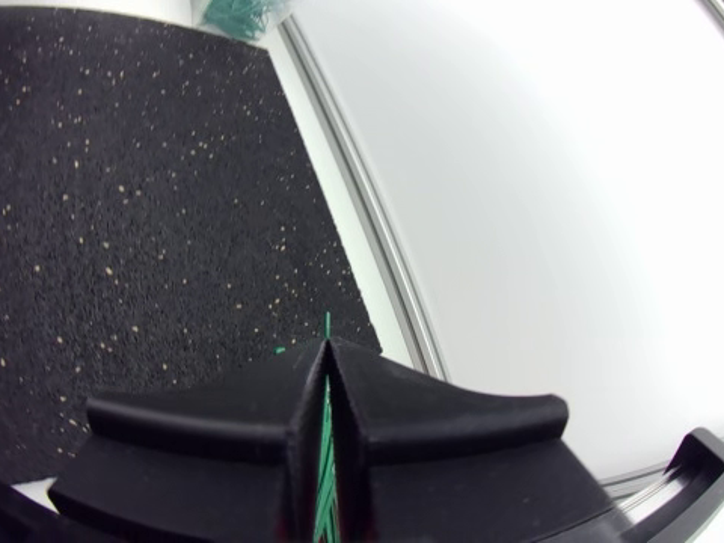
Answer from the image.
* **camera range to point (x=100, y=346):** 222 millimetres.
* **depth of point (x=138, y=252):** 276 millimetres.
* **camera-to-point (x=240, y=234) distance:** 377 millimetres.
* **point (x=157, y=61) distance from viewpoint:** 353 millimetres.
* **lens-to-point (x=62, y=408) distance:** 178 millimetres.
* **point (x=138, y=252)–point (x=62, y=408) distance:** 165 millimetres.
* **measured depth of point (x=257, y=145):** 446 millimetres.
